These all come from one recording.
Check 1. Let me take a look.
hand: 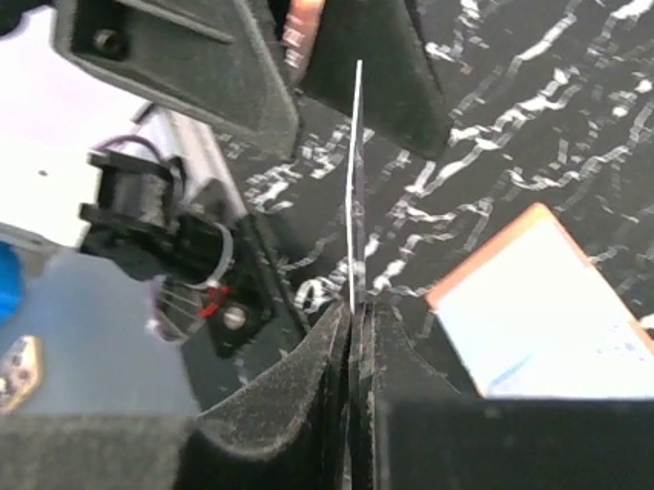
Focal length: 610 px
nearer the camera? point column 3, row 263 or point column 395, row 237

Point column 395, row 237

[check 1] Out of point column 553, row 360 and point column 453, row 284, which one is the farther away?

Point column 453, row 284

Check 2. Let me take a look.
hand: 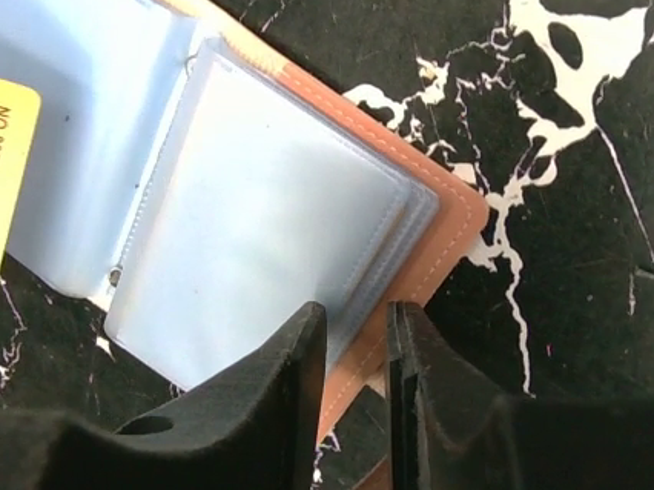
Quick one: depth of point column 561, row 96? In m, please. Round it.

About 0.12 m

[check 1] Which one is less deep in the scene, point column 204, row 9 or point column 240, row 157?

Point column 204, row 9

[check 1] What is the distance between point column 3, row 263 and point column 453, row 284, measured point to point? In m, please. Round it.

About 0.69 m

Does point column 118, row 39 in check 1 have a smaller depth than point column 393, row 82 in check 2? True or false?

False

